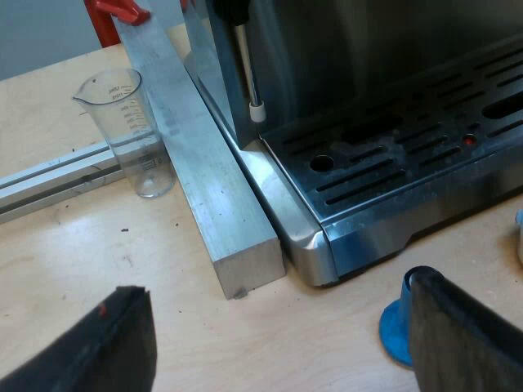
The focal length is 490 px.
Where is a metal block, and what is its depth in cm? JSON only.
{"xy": [205, 188], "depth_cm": 40.4}
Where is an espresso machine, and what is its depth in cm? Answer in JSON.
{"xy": [368, 48], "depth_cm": 41.6}
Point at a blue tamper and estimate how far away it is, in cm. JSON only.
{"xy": [394, 322], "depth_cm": 34.0}
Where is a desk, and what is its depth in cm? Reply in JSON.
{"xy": [82, 245], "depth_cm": 45.3}
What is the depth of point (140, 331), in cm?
10.9
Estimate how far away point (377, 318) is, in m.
0.363
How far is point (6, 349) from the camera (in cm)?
39.0
